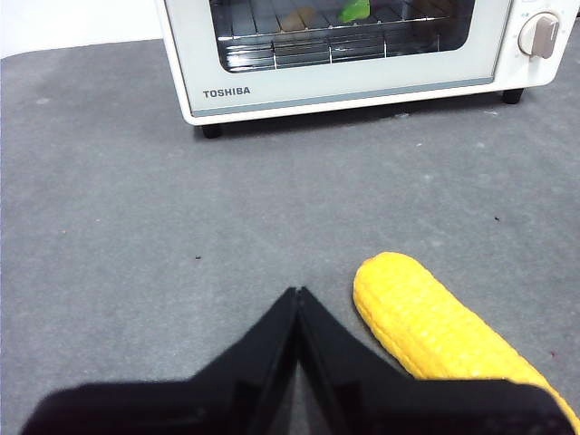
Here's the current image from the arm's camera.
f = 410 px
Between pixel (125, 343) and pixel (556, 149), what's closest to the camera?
Pixel (125, 343).
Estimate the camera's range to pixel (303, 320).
Close to 107 millimeters.
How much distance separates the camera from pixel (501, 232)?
About 297 millimeters.
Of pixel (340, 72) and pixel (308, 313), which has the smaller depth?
I'd say pixel (308, 313).
